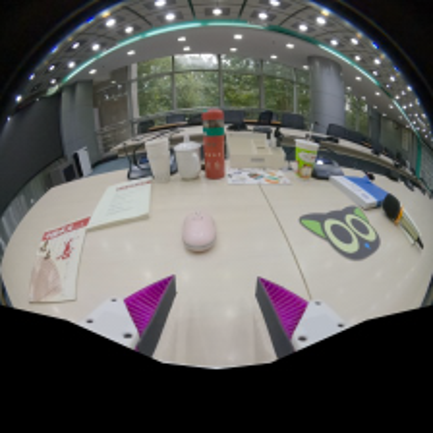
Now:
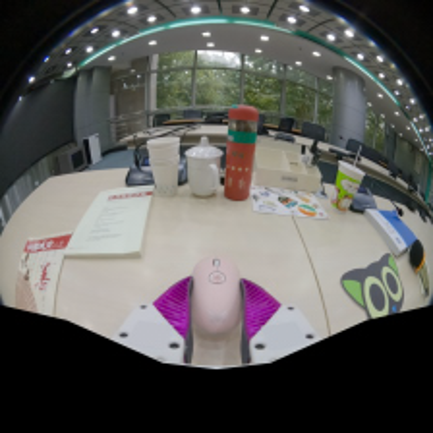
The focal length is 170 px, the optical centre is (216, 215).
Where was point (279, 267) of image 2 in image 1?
[246, 213]
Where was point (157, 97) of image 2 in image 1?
[139, 105]
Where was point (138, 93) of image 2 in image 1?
[120, 103]
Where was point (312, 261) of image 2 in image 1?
[273, 209]
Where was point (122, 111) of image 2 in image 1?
[106, 122]
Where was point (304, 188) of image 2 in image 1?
[271, 165]
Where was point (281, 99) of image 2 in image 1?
[260, 94]
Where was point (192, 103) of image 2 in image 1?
[173, 107]
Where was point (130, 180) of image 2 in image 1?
[131, 175]
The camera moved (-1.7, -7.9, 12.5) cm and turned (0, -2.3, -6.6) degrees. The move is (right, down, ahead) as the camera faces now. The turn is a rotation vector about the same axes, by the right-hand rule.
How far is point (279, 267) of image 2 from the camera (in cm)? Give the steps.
In image 1: (246, 213)
Lens distortion: too large to triangulate
Estimated depth ≈ 24.6 cm
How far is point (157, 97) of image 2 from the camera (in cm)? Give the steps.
In image 1: (139, 105)
Lens distortion: too large to triangulate
Estimated depth ≈ 393.3 cm
